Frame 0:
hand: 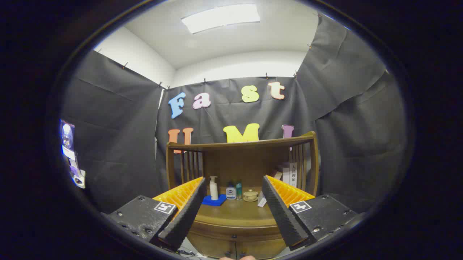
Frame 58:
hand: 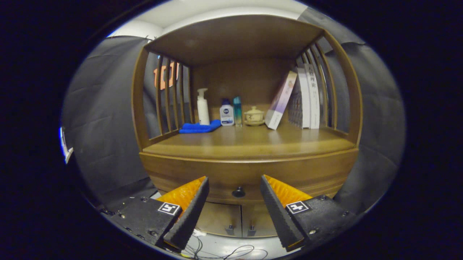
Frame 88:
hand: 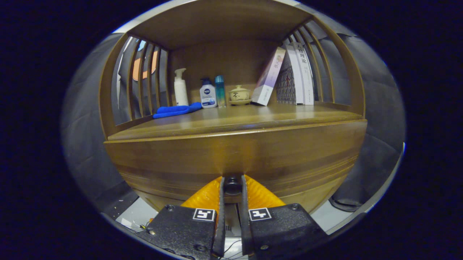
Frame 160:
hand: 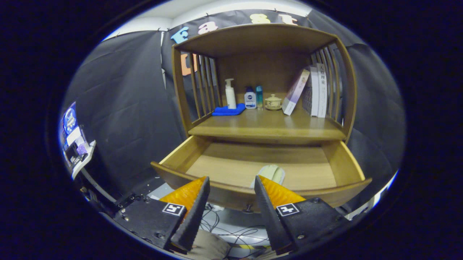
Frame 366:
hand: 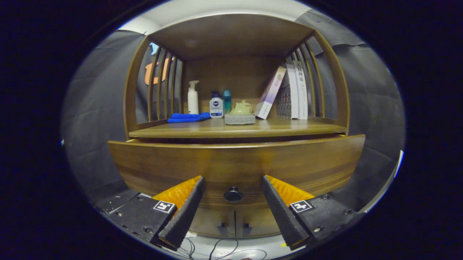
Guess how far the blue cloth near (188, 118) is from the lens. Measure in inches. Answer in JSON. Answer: {"value_in": 16.0}
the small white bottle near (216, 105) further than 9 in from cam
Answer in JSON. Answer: {"value": true}
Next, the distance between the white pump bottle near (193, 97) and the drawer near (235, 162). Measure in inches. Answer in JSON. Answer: {"value_in": 16.4}
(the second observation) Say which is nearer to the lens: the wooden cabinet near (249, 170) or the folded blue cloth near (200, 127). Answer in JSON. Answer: {"value": "wooden cabinet"}
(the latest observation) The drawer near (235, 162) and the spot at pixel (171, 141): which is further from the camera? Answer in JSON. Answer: {"value": "spot at pixel (171, 141)"}
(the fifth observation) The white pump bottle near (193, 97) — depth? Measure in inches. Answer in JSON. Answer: {"value_in": 18.1}
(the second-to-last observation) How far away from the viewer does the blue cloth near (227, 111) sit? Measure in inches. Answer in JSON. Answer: {"value_in": 21.8}
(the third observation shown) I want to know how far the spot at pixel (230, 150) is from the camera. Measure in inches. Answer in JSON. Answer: {"value_in": 5.2}
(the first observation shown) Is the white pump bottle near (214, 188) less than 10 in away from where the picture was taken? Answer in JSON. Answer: {"value": false}
